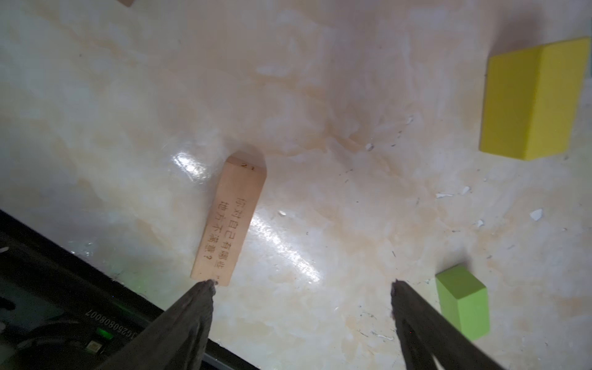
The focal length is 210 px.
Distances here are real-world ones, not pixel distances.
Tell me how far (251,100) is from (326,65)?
4.7cm

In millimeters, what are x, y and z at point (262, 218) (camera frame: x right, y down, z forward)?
(-24, 26, 140)

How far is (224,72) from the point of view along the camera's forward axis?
0.373 ft

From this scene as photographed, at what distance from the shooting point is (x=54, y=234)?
124 millimetres

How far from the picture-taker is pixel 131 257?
0.13 m

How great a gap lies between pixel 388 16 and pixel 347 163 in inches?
3.24

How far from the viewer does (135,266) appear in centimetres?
13.6

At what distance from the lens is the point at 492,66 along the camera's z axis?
0.425 feet

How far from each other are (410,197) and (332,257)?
0.235ft

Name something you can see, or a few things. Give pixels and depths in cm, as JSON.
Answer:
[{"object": "yellow block", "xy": [532, 102], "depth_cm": 11.3}, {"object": "green block", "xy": [465, 303], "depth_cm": 15.4}, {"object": "tan bar", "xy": [231, 221], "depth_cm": 12.3}]

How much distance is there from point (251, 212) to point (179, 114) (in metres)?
0.07

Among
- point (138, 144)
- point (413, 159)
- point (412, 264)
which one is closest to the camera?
point (138, 144)

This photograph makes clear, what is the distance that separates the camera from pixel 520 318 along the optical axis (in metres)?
0.21

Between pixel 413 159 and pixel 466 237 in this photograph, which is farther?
pixel 466 237

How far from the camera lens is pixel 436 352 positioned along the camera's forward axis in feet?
0.22

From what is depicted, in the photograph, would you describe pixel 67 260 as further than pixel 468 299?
No

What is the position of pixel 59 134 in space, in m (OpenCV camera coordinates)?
(-0.128, -0.021, 0.111)

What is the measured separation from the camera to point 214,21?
4.22 inches
